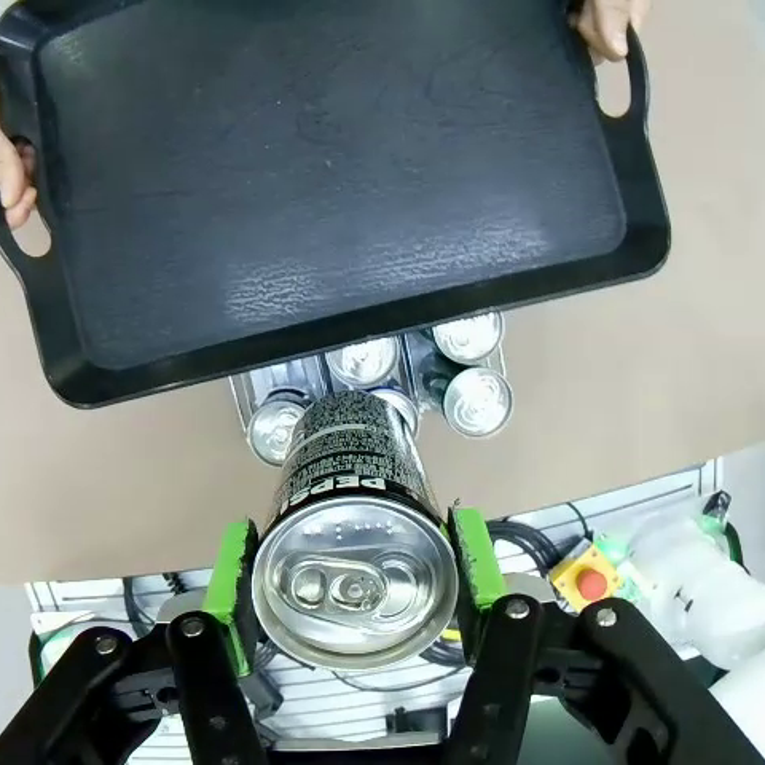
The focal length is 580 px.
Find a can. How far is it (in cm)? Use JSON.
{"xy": [362, 365], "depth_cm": 40.1}
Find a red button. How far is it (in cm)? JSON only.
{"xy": [592, 582], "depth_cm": 62.4}
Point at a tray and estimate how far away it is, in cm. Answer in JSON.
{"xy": [276, 179], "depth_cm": 32.4}
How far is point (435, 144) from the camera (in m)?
0.31
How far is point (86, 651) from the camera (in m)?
0.10
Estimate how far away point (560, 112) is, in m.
0.30
